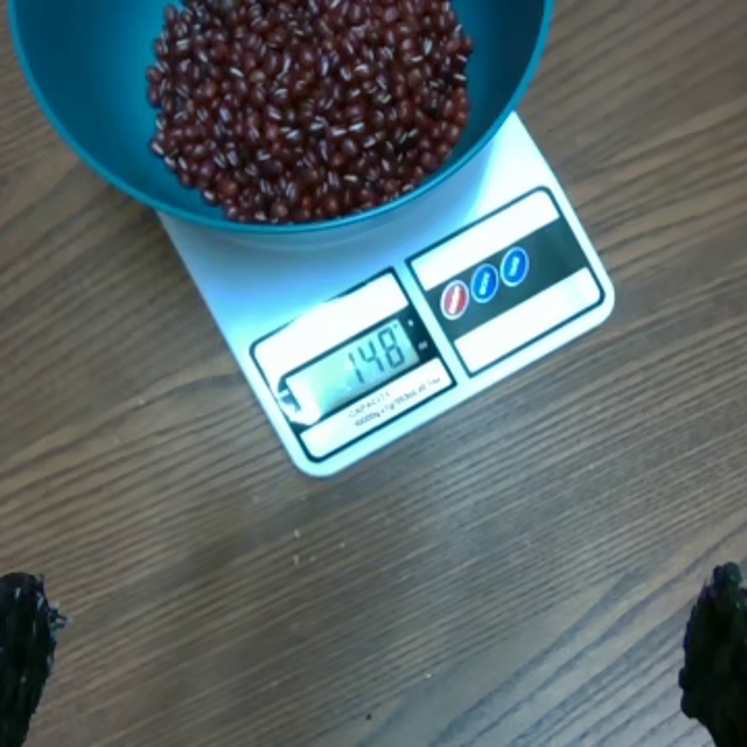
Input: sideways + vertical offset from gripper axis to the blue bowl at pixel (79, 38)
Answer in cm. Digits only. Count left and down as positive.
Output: [10.2, -7.5]
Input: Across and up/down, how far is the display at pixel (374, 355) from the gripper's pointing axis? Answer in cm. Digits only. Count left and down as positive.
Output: [0.2, 4.2]
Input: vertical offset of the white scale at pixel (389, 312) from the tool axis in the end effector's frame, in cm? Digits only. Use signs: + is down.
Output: 2.7
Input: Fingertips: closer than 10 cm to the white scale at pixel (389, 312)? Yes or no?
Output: No.
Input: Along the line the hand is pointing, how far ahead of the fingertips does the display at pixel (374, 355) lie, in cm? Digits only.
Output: 18.1
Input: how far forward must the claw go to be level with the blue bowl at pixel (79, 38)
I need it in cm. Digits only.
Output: 18.5
